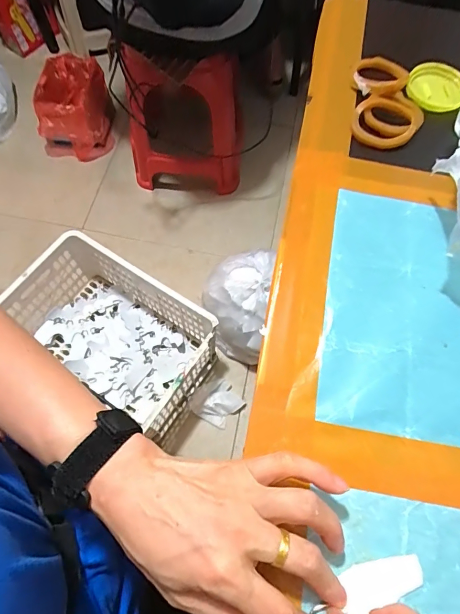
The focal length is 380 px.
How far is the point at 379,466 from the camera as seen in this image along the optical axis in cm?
27.2

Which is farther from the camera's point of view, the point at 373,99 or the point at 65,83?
the point at 65,83

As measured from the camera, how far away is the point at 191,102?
998 millimetres

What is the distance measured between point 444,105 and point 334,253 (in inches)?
9.16

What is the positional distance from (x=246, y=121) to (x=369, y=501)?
1.121 metres

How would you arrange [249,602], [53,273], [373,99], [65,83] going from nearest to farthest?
[249,602] < [373,99] < [53,273] < [65,83]

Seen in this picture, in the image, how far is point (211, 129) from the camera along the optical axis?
3.483 ft

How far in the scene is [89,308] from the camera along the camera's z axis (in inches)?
42.56

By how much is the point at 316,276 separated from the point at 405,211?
0.385 feet

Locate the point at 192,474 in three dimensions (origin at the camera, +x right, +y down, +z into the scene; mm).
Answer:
(-24, 110, 246)

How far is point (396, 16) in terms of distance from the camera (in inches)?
19.54

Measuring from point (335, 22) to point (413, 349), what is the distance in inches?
15.89

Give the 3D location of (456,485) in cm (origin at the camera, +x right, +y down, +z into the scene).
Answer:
(16.4, 12.9, 26.7)

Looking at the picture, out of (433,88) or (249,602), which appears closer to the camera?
(249,602)

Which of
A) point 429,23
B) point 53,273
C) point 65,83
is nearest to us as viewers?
point 429,23

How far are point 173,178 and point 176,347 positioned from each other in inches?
22.20

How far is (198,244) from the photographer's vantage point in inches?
47.32

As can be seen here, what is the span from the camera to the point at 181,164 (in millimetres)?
1167

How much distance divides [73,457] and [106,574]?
197 millimetres

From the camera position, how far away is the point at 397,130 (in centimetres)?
39.6

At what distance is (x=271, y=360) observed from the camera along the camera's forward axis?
0.996ft

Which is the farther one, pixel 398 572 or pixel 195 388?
pixel 195 388

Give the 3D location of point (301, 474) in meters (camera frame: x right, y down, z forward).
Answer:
(0.044, 0.105, 0.234)
